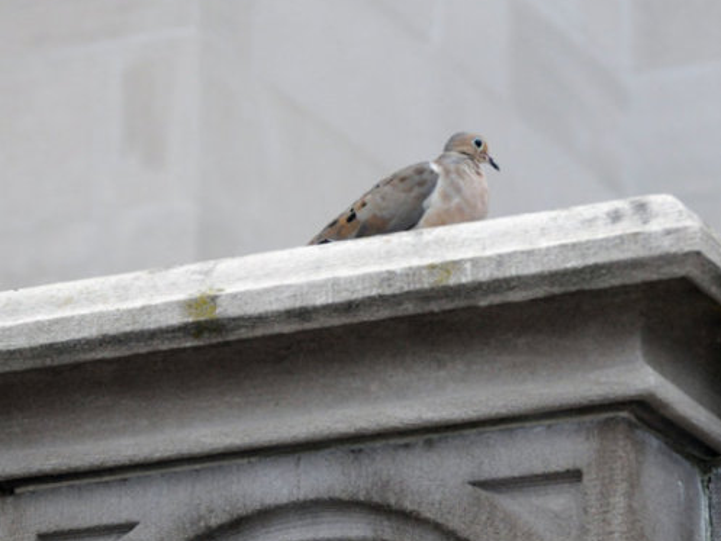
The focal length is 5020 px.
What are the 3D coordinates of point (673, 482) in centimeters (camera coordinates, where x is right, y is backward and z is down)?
(48, -775, 33)

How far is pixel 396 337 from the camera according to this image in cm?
776

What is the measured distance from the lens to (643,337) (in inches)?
297

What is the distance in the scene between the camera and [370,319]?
7.68 metres

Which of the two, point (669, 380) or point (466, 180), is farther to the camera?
point (466, 180)

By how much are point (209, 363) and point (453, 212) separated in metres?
1.36

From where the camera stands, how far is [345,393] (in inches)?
310

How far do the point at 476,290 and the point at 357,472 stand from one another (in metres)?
0.48

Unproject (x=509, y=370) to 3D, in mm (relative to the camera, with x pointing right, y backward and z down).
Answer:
(228, -7658, 153)

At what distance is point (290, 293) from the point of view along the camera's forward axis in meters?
7.77

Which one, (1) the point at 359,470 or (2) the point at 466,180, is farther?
(2) the point at 466,180

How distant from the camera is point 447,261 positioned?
7600 millimetres

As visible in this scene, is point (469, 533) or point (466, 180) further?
point (466, 180)

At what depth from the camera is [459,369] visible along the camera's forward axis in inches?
304

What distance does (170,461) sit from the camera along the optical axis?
26.6 ft

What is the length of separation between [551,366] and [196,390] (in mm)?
723

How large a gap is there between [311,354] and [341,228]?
55.5 inches

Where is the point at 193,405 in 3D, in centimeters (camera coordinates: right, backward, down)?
(-27, -808, 22)

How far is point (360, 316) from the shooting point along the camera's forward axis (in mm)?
7681

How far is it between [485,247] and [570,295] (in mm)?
219

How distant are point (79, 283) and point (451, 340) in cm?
84
